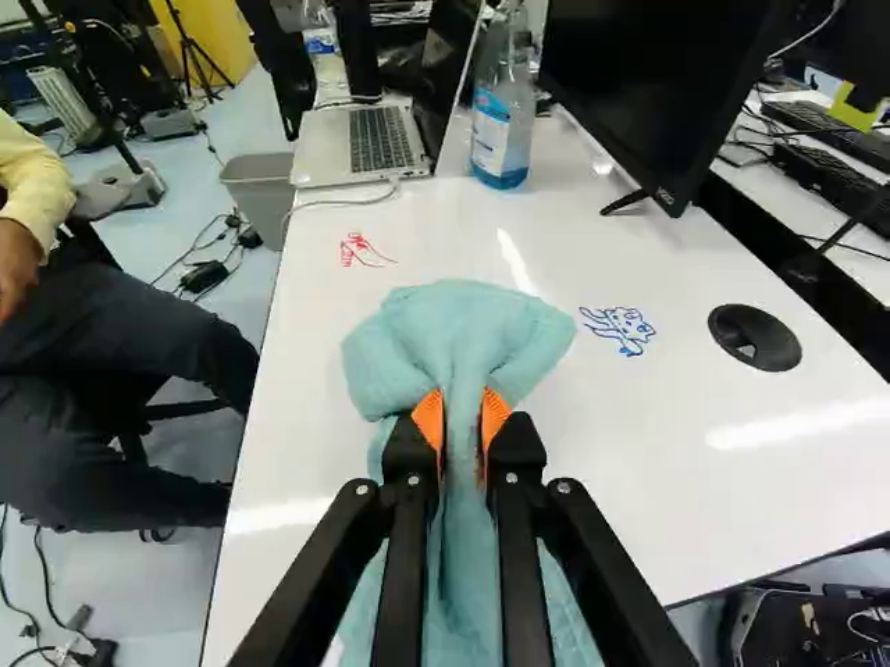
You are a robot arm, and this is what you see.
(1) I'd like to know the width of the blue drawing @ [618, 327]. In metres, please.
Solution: 0.065 metres
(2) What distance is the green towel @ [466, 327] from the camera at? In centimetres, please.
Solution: 18.2 centimetres
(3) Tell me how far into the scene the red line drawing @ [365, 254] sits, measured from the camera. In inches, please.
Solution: 16.8 inches
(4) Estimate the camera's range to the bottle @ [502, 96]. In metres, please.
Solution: 0.435 metres
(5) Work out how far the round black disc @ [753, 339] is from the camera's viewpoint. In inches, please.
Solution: 13.3 inches
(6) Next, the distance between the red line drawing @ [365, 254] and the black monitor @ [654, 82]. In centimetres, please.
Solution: 41.7 centimetres
